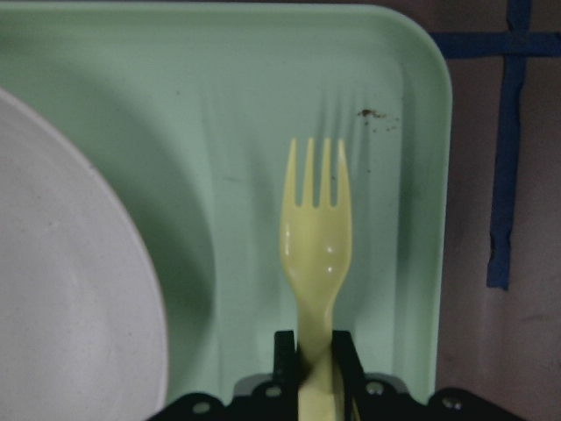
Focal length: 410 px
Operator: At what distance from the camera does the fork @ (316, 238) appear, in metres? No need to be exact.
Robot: 0.15
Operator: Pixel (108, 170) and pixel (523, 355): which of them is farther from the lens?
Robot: pixel (523, 355)
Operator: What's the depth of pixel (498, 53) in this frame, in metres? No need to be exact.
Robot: 0.16
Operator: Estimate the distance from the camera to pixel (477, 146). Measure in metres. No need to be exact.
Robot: 0.17
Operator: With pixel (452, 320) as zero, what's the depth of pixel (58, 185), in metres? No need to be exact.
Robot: -0.03
